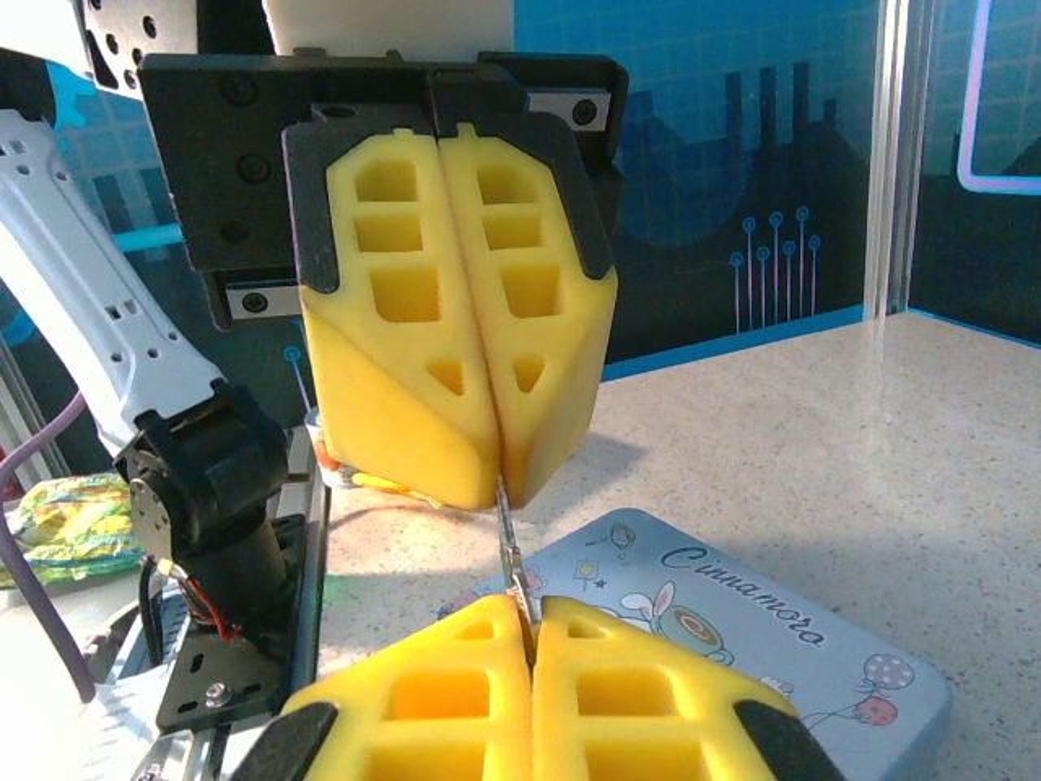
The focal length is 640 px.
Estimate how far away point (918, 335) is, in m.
0.71
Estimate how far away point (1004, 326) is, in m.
0.70
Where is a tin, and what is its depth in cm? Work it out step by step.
Pixel: (765, 651)
Edge pixels: (553, 542), (937, 747)
Size in pixels = √((937 − 553)² + (747 − 542)²) = 435 px
Actual size ≈ 17.6 cm
Depth = focal length × actual size ÷ size in pixels = 640 × 17.6 ÷ 435 = 25.9 cm
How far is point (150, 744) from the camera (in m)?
0.34
